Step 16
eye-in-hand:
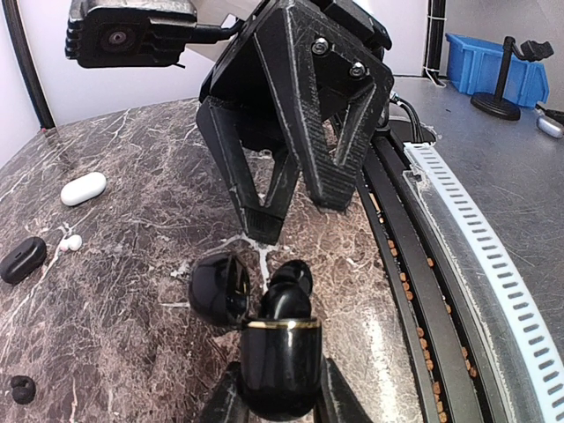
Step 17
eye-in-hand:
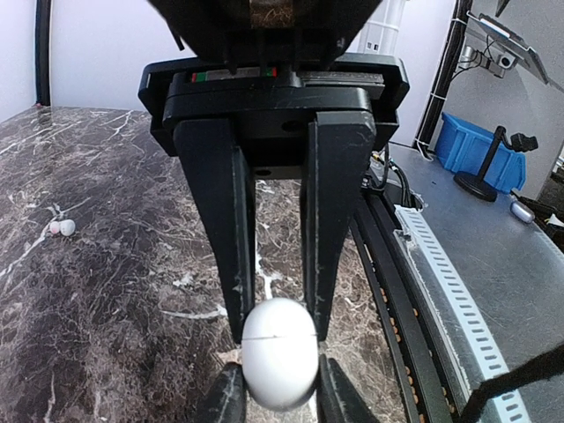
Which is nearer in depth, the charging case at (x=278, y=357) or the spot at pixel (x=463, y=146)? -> The charging case at (x=278, y=357).
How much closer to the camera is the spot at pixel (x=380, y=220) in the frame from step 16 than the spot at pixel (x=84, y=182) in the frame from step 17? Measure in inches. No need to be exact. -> 2 inches.
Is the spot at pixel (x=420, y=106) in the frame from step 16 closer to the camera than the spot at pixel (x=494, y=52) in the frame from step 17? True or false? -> True.
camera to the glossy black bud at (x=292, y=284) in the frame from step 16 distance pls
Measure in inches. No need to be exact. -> About 3 inches.
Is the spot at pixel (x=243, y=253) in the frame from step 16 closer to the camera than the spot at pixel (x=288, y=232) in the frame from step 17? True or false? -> True.
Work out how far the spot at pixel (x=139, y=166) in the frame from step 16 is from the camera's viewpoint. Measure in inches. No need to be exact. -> About 15 inches.
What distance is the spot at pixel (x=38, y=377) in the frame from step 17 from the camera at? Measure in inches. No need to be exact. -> About 5 inches.
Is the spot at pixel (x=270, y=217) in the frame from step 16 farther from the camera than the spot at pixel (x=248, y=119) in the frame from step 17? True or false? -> True.
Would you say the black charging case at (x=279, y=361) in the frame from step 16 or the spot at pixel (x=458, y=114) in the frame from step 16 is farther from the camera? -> The spot at pixel (x=458, y=114) in the frame from step 16.
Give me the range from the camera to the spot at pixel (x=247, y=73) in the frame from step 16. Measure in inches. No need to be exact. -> About 5 inches.
